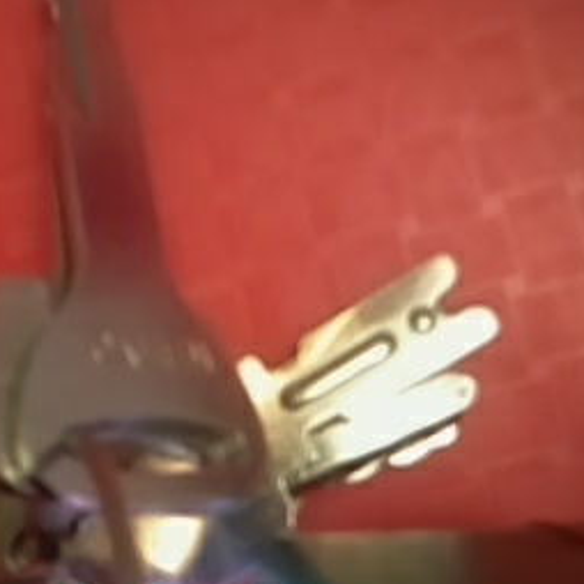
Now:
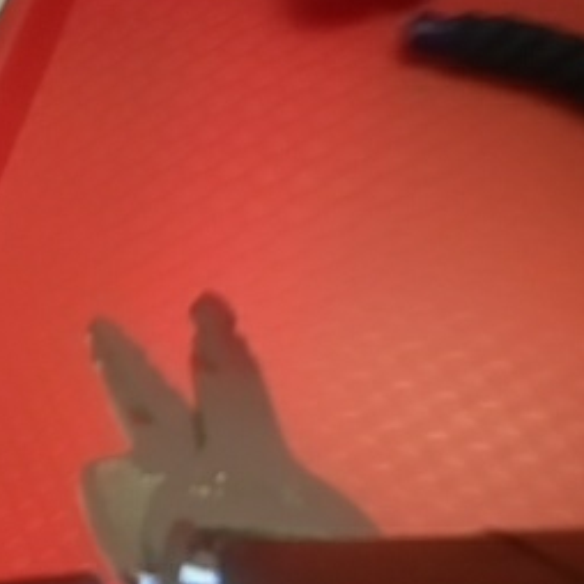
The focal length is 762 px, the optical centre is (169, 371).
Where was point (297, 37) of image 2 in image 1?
out of view
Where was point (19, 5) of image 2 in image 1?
out of view
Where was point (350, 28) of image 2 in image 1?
out of view
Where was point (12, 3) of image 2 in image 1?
out of view
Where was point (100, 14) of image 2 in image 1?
out of view
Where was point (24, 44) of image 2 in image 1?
out of view
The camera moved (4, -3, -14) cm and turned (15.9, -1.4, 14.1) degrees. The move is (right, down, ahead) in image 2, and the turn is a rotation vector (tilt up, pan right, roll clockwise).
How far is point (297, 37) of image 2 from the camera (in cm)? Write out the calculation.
Same point in image 1: out of view, so can't triangulate
Depth: about 24.3 cm
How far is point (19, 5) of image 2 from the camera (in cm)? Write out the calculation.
Same point in image 1: out of view, so can't triangulate
Depth: about 26.1 cm
